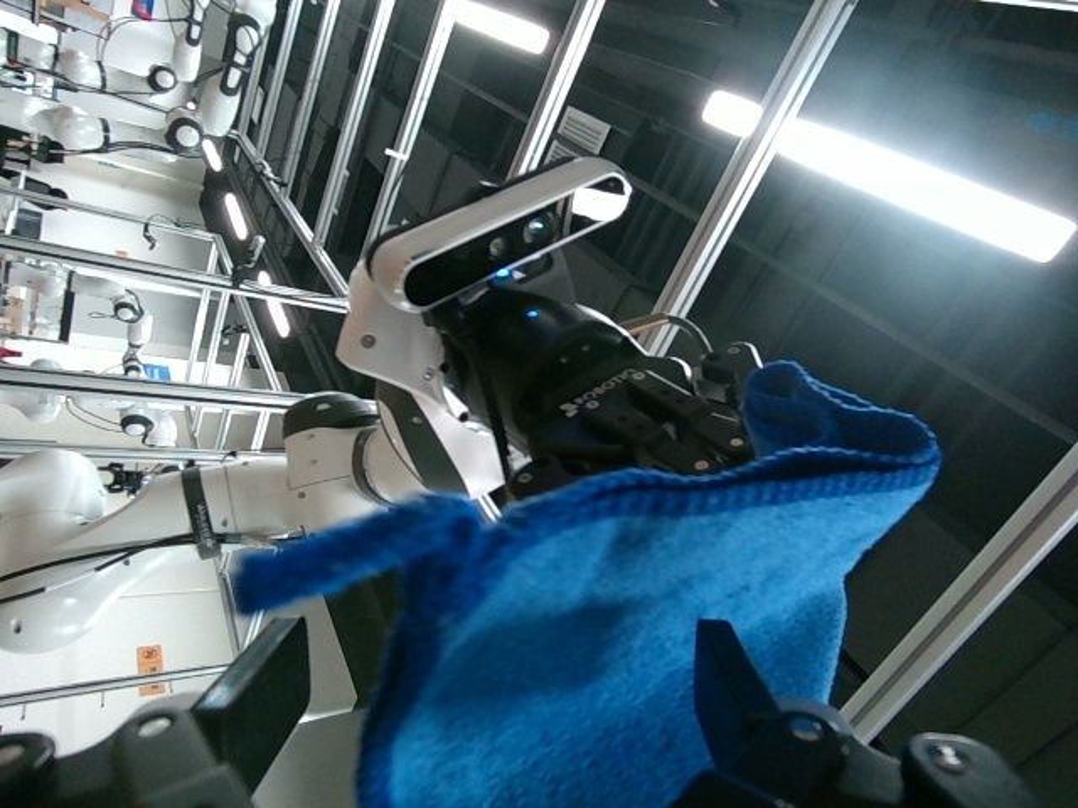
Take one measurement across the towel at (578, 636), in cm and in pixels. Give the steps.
Real size ~ 12.1 cm
Edges: (367, 714), (901, 517)
Apparent size = sqrt((901 - 367)**2 + (714 - 517)**2) = 569 px
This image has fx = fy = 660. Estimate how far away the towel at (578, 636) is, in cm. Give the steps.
Depth = focal length * real size / apparent size = 660 * 12.1 / 569 = 14.0 cm
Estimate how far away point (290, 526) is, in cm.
73.4
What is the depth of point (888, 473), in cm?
13.7
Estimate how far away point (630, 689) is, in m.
0.15
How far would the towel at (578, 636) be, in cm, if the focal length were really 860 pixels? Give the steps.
Depth = focal length * real size / apparent size = 860 * 12.1 / 569 = 18.3 cm
